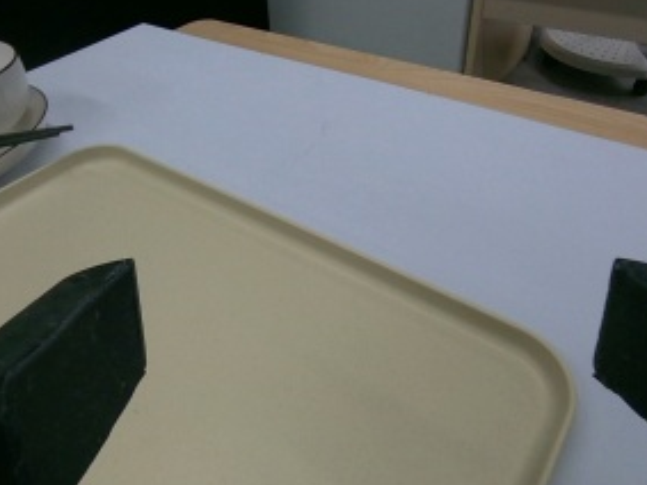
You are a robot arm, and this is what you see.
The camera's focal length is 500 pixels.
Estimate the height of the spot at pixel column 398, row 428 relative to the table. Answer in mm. approx. 0 millimetres
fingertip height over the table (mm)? approx. 124 millimetres
